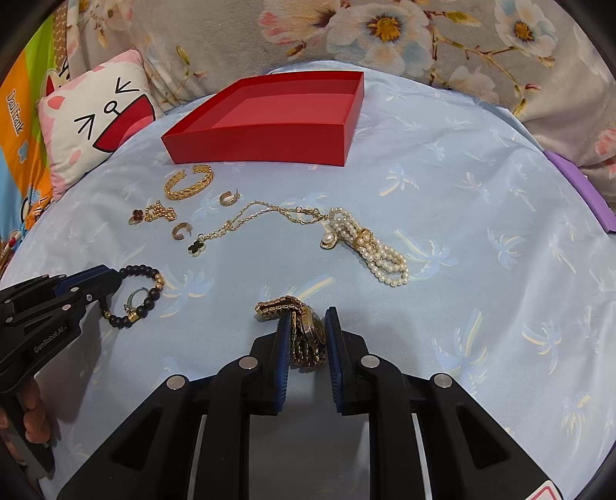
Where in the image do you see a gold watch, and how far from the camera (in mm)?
(304, 331), 106 mm

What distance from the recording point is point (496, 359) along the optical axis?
9.9 cm

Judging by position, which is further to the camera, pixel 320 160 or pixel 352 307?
pixel 320 160

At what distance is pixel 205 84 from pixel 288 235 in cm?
57.7

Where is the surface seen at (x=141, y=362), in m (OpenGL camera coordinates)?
(-0.106, -0.066, -0.112)

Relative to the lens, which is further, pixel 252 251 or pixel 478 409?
pixel 252 251

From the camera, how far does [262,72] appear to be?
0.431 metres

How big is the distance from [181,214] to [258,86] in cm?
34.0

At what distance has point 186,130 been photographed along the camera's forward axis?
0.927 ft

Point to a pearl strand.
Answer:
(370, 246)

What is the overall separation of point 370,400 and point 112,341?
0.560 ft

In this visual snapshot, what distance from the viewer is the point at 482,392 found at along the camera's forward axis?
0.089m

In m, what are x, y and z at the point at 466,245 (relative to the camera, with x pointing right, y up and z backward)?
(0.121, 0.010, -0.155)

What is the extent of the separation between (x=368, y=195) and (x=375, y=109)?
0.761 ft

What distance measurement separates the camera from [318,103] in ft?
1.102

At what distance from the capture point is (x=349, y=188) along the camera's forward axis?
0.672 ft

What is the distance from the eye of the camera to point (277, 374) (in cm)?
7.4

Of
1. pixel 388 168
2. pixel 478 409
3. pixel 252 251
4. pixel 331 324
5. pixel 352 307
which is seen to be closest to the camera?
pixel 478 409

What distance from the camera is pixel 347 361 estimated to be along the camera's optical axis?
0.262 feet
